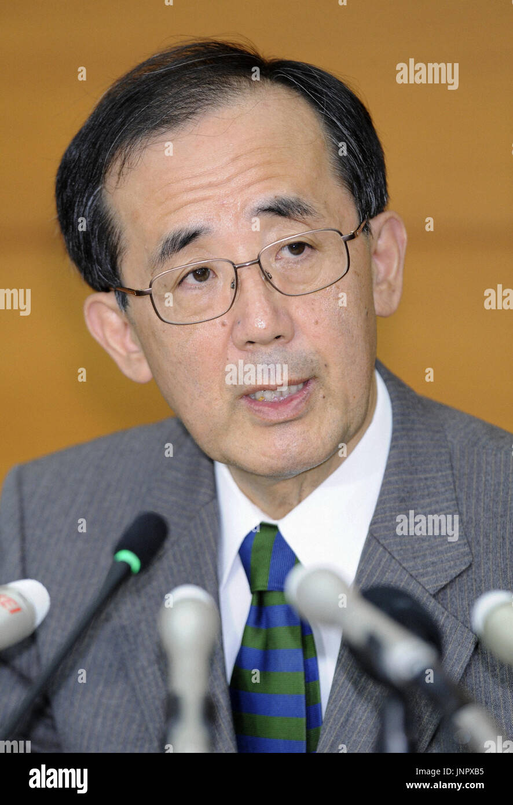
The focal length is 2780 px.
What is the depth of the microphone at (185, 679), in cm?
155.6
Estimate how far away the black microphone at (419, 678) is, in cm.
148.8
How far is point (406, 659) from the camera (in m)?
1.505
